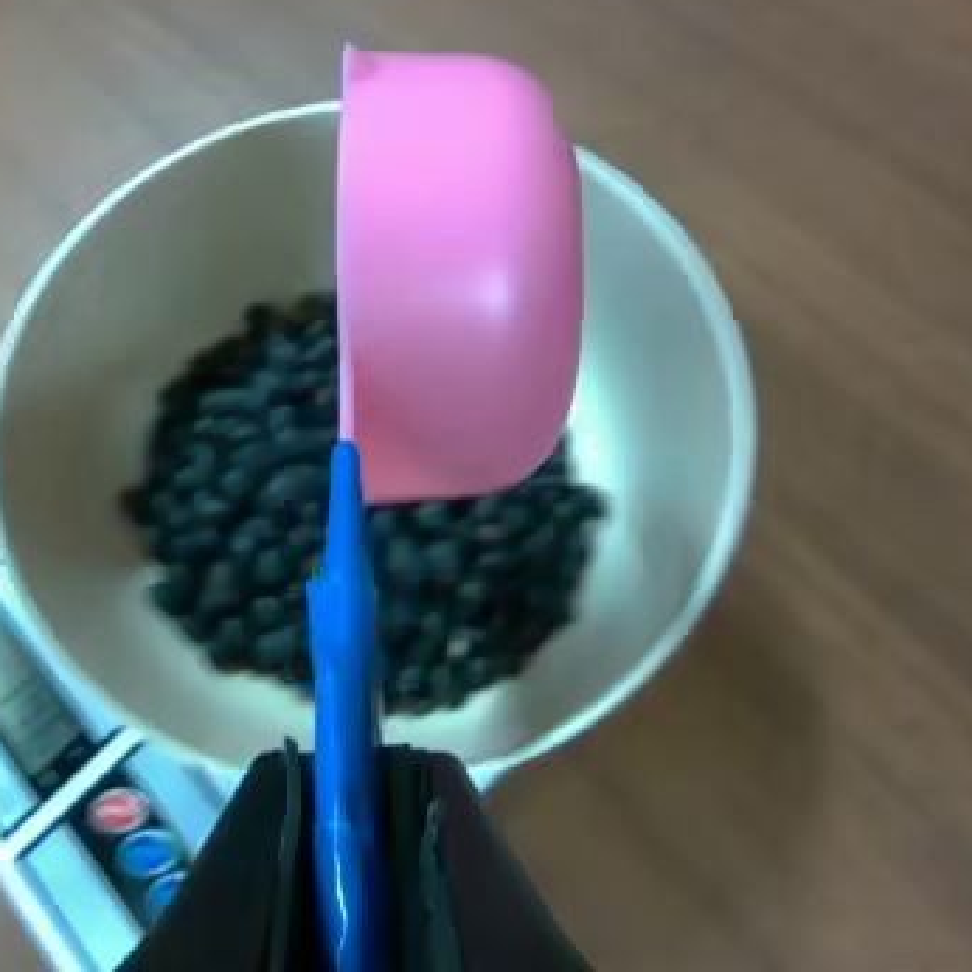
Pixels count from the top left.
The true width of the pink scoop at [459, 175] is 1.4 inches.
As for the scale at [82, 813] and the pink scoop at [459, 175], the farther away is the scale.
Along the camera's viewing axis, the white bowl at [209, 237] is 9.8 inches out.
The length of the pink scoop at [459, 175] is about 2.6 inches.
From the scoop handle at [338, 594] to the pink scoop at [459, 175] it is 2.6 inches.
